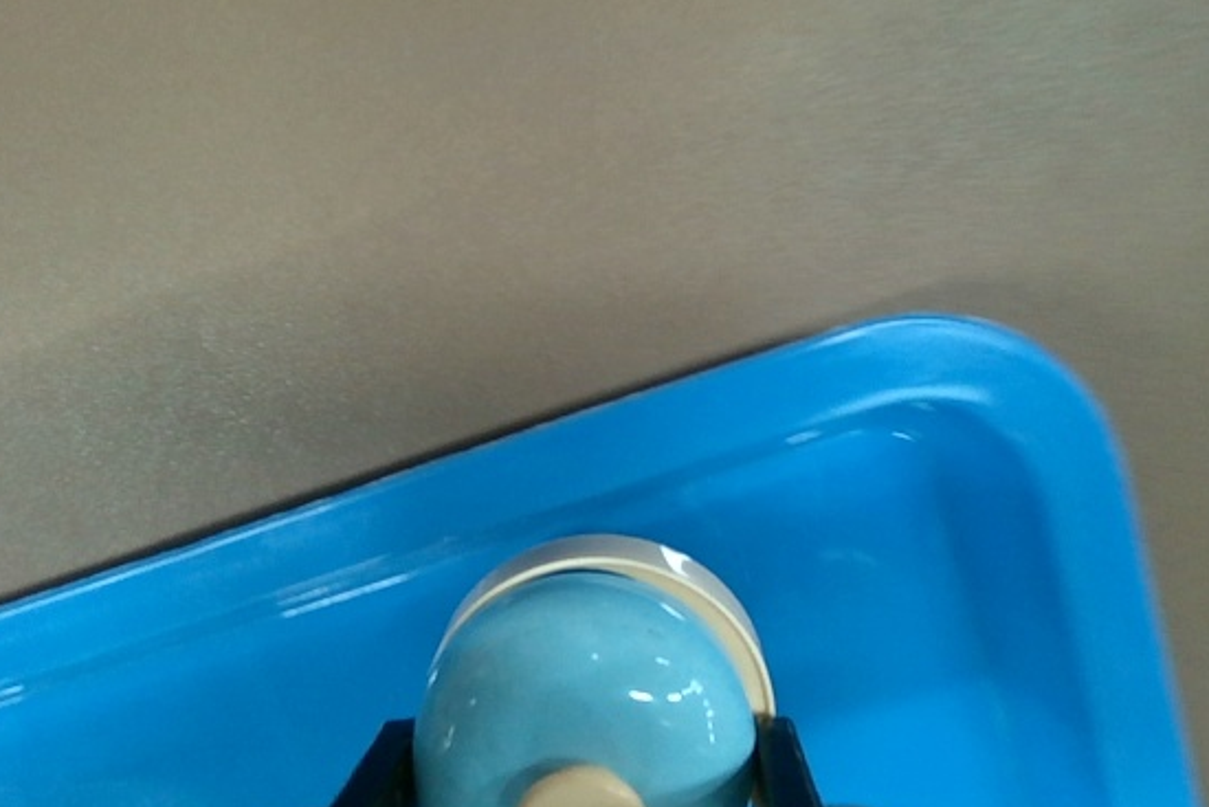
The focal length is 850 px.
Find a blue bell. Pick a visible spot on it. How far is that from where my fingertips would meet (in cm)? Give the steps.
Where the fingertips would meet: at (586, 755), depth ≈ 16.4 cm
Blue bell: at (581, 748), depth ≈ 12.6 cm
Ahead = object depth − fingertip depth = 12.6 − 16.4 = -3.8 cm
Right of the fingertips ≈ 0.2 cm
Down from the fingertips ≈ -1.5 cm
Total distance = √(ahead² + right² + down²) = √((-3.8)² + 0.2² + (-1.5)²) = 4.1 cm
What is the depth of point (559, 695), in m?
0.127
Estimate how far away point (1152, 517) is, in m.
0.176
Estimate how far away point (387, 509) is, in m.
0.147
